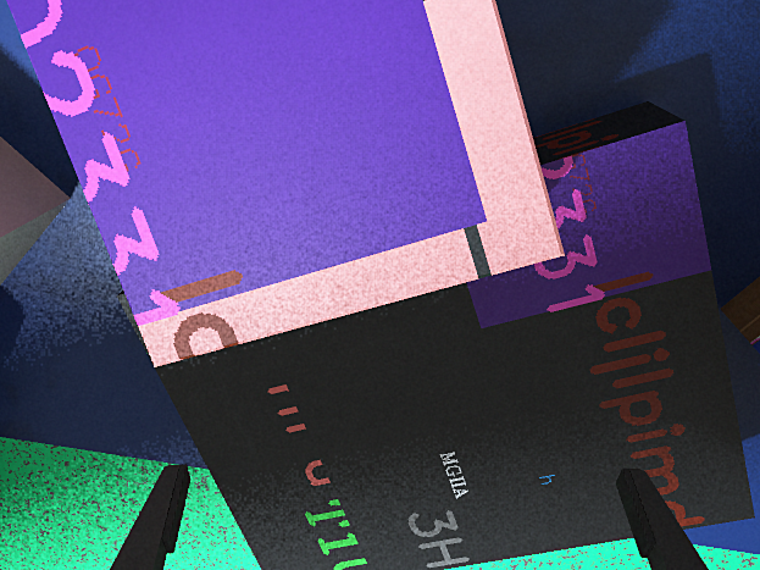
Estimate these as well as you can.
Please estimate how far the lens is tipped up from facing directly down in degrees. ~25°
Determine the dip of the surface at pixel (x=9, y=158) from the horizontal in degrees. ~90°
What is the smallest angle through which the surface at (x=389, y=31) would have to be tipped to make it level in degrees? ~10°
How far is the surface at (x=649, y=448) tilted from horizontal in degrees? ~0°
